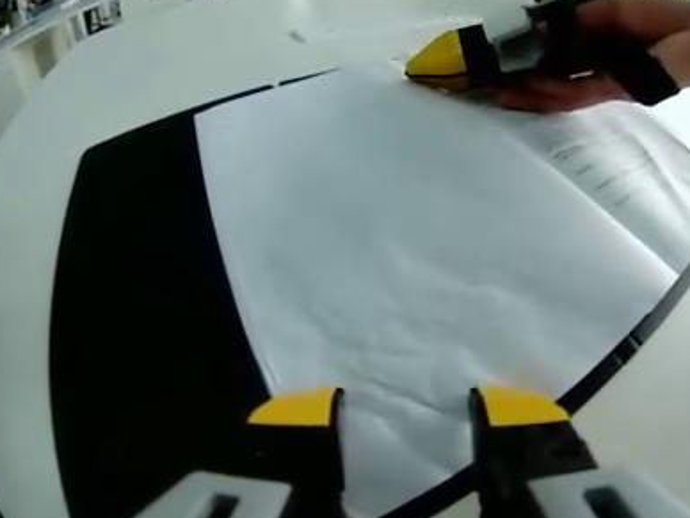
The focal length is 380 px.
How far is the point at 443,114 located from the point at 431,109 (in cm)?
1.1

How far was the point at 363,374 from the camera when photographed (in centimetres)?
13.4

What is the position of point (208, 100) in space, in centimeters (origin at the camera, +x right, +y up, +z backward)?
(-12.5, 13.4, -29.6)

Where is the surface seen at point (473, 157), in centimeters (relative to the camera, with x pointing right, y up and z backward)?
(7.5, 6.0, -20.6)

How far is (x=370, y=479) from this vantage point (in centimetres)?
11.0

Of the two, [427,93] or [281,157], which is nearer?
[281,157]

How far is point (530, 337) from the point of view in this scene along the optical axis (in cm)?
13.5

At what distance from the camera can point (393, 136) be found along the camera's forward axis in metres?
0.23

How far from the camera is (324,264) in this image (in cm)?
16.9

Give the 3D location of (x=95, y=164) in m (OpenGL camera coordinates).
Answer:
(-0.205, 0.067, -0.246)

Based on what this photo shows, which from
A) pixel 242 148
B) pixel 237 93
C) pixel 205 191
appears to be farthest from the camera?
pixel 237 93

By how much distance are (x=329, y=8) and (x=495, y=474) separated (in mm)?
628

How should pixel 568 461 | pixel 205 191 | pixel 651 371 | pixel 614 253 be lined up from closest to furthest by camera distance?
pixel 568 461 < pixel 651 371 < pixel 614 253 < pixel 205 191

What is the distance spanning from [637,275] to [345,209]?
15.3cm

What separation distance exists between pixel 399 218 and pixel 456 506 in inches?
5.19

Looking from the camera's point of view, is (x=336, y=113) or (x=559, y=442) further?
(x=336, y=113)

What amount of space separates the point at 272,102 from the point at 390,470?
0.26 m

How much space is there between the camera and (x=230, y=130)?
25.4 cm

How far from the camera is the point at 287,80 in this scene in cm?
30.8

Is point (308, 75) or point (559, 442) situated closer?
point (559, 442)

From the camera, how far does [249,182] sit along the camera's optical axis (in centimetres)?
21.2

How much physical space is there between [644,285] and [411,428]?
0.13 m

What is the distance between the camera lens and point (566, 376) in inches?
4.84
